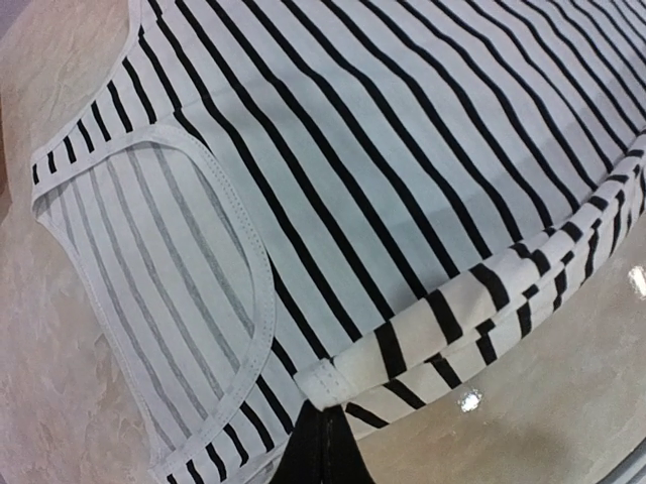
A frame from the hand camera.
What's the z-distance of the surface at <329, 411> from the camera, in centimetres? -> about 8.2 centimetres
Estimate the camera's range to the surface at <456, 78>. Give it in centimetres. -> about 15.8 centimetres
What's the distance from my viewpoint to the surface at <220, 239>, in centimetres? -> about 17.4 centimetres
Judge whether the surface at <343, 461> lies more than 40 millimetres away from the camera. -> yes
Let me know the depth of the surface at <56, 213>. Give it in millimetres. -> about 202 millimetres
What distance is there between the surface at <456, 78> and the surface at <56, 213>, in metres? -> about 0.278 metres
